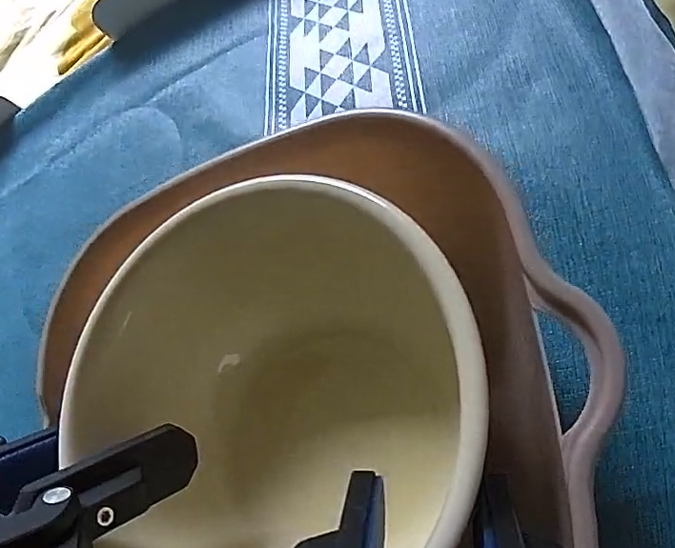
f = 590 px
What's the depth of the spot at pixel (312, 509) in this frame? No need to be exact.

147 mm

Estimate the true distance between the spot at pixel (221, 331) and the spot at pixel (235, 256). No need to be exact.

22 mm

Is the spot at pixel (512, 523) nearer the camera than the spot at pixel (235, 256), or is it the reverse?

the spot at pixel (512, 523)

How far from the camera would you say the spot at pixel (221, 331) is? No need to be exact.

149 mm

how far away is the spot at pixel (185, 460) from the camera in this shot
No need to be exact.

139 mm

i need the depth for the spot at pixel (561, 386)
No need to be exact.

143 mm

